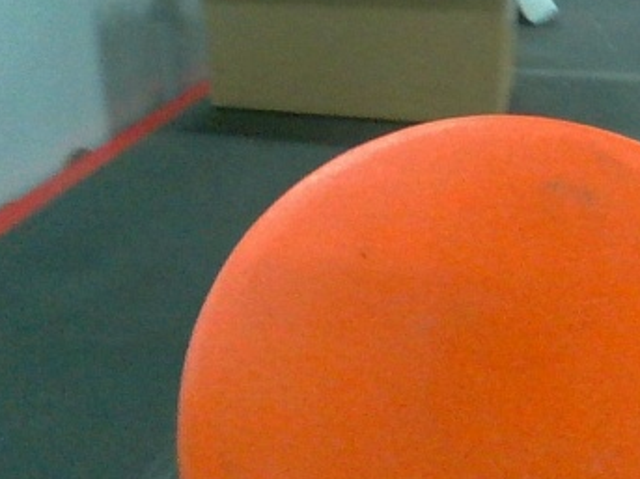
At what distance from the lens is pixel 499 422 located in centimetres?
6.5

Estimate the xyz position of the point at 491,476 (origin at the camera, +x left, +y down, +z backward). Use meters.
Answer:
(-0.014, 0.020, -0.063)

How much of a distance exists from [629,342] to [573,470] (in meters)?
0.012

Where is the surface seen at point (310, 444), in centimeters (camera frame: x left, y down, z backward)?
(0.1, 1.8, -6.7)

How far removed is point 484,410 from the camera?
0.065m

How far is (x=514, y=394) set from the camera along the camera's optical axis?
6.5 cm

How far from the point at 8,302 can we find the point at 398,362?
0.700 meters

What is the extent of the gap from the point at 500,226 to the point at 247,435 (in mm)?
30

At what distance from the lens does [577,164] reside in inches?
2.78

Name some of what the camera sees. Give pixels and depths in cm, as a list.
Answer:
- capacitor [545,375]: 6.5 cm

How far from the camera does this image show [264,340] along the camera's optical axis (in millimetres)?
72

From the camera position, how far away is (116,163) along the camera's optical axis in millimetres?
1016

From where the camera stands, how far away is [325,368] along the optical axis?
6.9 cm

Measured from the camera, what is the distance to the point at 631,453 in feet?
0.203

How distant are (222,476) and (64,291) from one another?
2.278 ft
